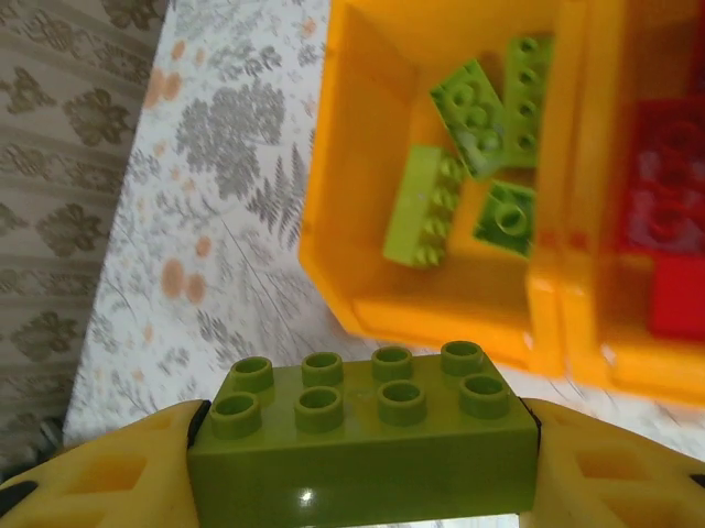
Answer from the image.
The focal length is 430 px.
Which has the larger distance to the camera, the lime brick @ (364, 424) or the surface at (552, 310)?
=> surface at (552, 310)
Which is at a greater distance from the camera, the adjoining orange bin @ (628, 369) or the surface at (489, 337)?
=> surface at (489, 337)
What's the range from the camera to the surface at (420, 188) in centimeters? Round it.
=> 23
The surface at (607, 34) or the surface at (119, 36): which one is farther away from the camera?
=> surface at (119, 36)
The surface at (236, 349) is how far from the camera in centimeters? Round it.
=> 36
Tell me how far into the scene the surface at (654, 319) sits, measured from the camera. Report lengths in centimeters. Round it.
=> 16
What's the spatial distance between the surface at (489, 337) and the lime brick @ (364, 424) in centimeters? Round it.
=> 14
